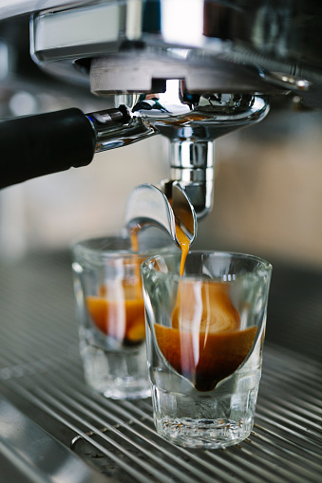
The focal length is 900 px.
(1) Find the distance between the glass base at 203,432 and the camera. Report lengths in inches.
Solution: 13.6 inches
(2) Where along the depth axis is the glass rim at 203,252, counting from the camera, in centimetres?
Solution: 37.2 centimetres
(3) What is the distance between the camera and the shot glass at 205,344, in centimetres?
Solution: 33.7 centimetres
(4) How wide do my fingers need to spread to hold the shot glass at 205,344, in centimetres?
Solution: 4.4 centimetres
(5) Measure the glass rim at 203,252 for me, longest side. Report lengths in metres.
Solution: 0.051 metres
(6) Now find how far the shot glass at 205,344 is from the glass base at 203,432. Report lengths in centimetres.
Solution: 3.5 centimetres
